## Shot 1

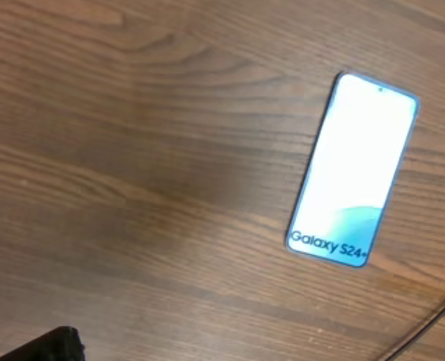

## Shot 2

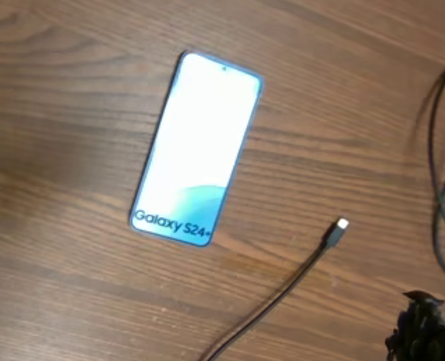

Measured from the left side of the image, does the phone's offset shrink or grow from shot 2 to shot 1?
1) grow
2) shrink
1
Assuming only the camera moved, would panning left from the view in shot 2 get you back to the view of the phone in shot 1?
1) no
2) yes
2
